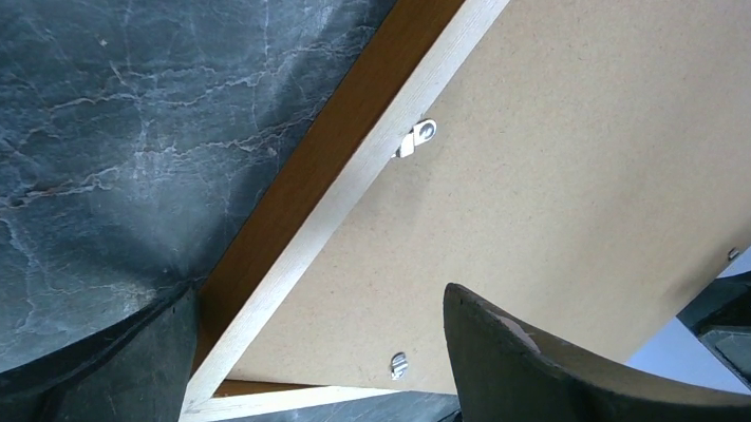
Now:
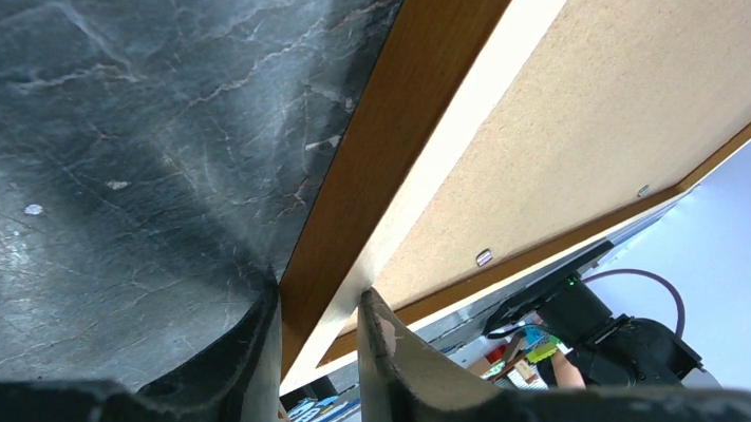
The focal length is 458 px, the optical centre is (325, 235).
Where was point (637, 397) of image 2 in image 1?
on the gripper
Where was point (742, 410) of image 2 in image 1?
on the gripper
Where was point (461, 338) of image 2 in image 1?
out of view
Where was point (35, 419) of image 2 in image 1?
on the gripper
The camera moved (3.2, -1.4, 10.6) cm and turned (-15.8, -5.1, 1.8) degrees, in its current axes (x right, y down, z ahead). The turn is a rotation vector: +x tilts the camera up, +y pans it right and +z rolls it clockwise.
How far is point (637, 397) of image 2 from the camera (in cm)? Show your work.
Same point in image 1: it moves with the camera, so can't triangulate
Depth ≈ 3.3 cm
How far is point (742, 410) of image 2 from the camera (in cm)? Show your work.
Same point in image 1: it moves with the camera, so can't triangulate
Depth ≈ 3.3 cm
